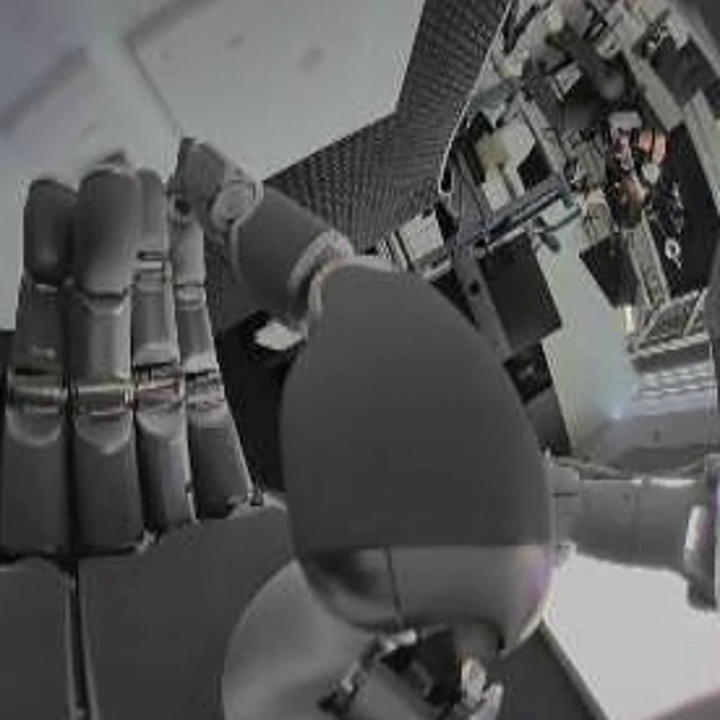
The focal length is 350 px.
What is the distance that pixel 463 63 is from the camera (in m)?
0.263

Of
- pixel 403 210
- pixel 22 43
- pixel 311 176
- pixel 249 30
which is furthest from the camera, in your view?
pixel 403 210

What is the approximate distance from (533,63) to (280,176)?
8.164ft

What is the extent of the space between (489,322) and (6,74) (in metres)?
1.263

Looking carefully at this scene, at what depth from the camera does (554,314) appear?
118.4cm

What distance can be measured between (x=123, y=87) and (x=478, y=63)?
29.9cm

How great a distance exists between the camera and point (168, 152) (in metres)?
0.162

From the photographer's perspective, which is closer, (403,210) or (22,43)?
(22,43)

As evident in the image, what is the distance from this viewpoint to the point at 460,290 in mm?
1240

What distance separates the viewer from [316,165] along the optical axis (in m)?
0.291

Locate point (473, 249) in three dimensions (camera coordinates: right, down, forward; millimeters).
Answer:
(417, -304, 1227)

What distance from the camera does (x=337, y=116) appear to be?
234mm

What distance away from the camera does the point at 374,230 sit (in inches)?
22.78

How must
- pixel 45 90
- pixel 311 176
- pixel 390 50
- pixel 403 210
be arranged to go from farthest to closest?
pixel 403 210 > pixel 311 176 > pixel 390 50 > pixel 45 90

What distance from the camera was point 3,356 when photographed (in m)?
0.236

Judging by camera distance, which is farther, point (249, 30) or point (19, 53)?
point (249, 30)

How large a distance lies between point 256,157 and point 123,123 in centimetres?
11.1

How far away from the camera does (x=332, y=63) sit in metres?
0.176

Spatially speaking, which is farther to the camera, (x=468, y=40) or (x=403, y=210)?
(x=403, y=210)

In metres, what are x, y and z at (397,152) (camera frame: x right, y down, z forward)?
(0.049, -0.178, 0.358)

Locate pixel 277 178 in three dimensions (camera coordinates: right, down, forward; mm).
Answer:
(-65, -123, 272)

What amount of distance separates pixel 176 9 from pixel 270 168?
0.500 feet
